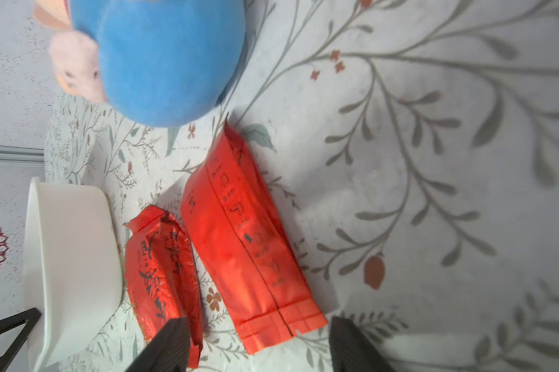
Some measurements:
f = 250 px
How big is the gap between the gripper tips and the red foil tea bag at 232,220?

4.8 cm

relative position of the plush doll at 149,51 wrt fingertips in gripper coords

left 4.3 cm, then up 8.9 cm, then forward 4.6 cm

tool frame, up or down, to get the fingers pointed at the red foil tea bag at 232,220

up

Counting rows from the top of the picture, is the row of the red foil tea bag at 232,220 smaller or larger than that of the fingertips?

smaller

